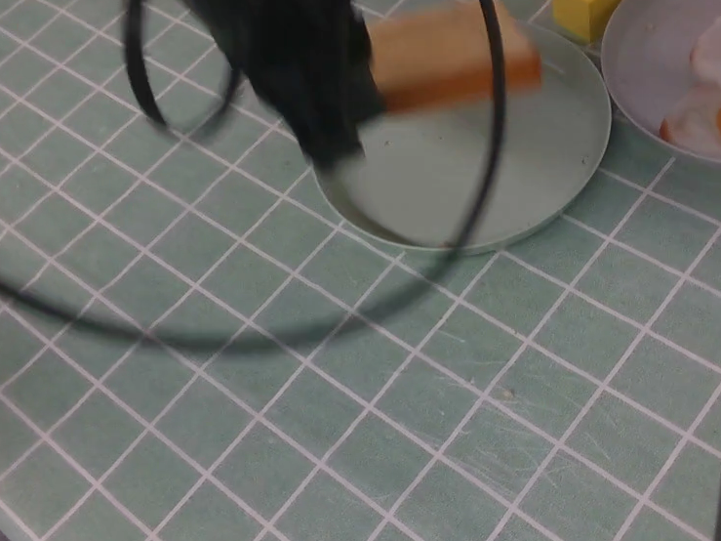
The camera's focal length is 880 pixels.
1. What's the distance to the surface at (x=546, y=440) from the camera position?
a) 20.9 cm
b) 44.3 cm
b
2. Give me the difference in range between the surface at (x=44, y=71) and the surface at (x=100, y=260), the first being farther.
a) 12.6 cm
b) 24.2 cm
a
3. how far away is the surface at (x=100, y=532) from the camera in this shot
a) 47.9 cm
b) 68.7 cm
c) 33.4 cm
a
